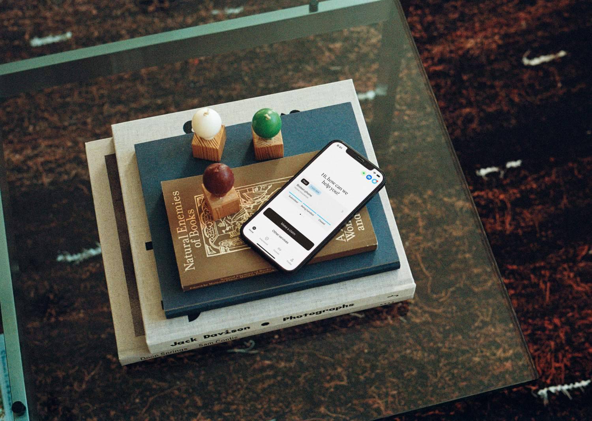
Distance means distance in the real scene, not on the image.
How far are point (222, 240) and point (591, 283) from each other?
0.83 m

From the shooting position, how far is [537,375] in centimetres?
86

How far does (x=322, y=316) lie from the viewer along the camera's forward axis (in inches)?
33.4

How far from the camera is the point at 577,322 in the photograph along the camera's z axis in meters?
1.22

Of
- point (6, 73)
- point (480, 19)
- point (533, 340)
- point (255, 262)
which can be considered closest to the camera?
point (255, 262)

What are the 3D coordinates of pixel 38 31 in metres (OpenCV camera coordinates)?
(-0.45, -0.31, 1.10)

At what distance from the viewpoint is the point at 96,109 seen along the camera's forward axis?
982 mm

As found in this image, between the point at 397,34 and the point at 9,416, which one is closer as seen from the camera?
the point at 9,416

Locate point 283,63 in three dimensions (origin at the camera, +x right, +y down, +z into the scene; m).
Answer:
(-0.02, -0.24, 1.01)

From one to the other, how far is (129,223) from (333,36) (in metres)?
0.46

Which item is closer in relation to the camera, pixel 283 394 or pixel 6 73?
pixel 283 394

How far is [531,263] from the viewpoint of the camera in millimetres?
1257

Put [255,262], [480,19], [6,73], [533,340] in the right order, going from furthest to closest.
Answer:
[480,19] → [533,340] → [6,73] → [255,262]

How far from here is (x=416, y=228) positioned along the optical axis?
914 mm

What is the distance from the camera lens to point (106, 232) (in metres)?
0.88

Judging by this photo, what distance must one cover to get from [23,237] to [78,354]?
0.64 feet

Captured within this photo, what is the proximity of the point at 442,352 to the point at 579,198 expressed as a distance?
2.11ft

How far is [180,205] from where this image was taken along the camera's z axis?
808 millimetres

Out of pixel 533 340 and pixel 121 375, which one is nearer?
pixel 121 375

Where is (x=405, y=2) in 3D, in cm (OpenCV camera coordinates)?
(25, -48, 146)

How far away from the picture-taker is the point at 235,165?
2.77 ft

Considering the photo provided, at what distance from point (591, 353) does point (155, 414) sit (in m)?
0.84

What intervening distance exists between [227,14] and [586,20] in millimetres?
913
